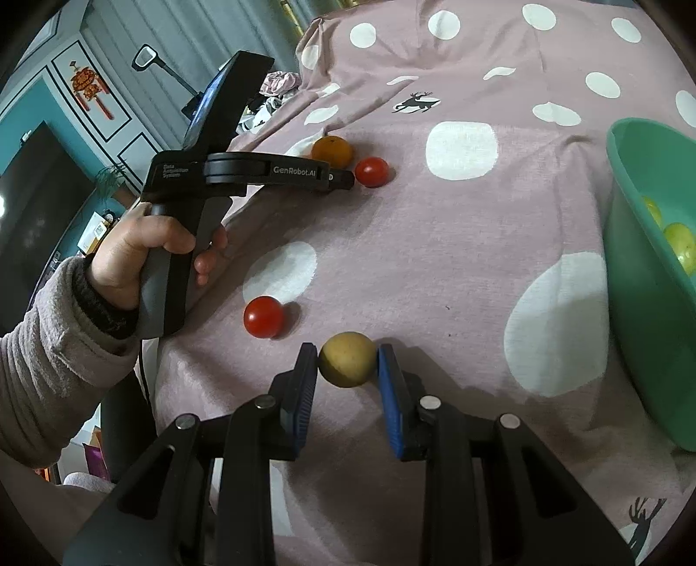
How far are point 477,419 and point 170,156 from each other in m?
0.187

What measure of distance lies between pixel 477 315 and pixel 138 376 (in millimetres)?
340

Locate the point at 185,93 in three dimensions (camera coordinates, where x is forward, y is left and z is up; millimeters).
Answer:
(1192, 1102, 1284)

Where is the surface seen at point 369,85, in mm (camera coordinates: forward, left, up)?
(439, -41, 410)

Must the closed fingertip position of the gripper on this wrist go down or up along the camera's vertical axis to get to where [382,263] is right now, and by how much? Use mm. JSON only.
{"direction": "up", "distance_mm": 50}

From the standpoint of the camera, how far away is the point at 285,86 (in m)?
0.598

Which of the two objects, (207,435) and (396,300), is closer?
(207,435)

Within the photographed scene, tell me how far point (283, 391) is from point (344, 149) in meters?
0.243

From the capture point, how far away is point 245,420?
67mm

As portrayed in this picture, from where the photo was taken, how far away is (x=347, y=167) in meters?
0.268

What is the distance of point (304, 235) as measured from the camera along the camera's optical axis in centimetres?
22.8

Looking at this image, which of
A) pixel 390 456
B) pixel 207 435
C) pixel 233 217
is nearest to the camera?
pixel 207 435

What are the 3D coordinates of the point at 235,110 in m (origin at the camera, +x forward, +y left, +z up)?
(0.130, 0.072, 0.108)

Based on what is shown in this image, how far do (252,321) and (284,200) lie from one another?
0.150 meters

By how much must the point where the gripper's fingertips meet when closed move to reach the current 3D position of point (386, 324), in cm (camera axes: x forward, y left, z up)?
(2.0, -2.0, 1.4)

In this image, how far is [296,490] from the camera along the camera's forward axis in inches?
3.27

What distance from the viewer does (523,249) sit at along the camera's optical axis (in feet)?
0.431

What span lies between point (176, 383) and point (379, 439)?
137 millimetres

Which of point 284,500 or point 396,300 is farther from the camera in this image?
point 396,300

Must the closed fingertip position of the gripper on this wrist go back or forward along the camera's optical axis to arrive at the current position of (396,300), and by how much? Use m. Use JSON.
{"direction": "forward", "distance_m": 0.027}

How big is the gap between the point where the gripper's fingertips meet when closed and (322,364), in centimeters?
2.0

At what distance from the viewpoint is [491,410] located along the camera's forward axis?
0.311 feet

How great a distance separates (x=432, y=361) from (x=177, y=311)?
0.584 feet

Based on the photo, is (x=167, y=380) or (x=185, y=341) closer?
(x=167, y=380)

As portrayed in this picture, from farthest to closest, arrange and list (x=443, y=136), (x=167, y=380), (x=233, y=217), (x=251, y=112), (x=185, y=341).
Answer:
(x=251, y=112), (x=233, y=217), (x=443, y=136), (x=185, y=341), (x=167, y=380)

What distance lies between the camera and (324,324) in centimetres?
16.7

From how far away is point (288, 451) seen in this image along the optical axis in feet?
0.211
